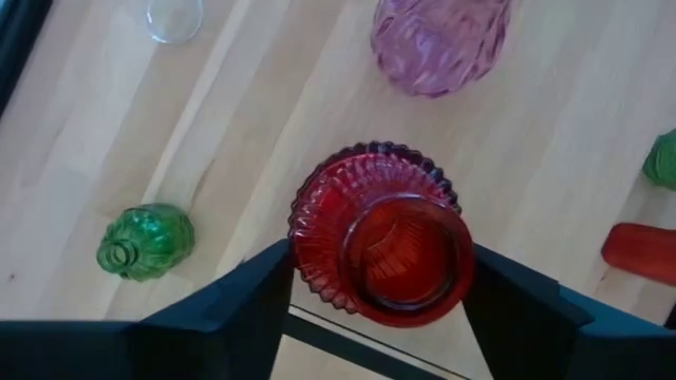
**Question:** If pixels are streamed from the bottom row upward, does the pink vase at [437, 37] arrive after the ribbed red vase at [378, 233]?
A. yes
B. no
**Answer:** A.

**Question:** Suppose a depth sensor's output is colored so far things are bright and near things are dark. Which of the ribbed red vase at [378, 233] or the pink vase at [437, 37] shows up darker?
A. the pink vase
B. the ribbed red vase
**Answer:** B.

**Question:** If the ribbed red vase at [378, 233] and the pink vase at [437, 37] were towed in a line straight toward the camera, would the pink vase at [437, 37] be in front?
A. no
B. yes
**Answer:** A.

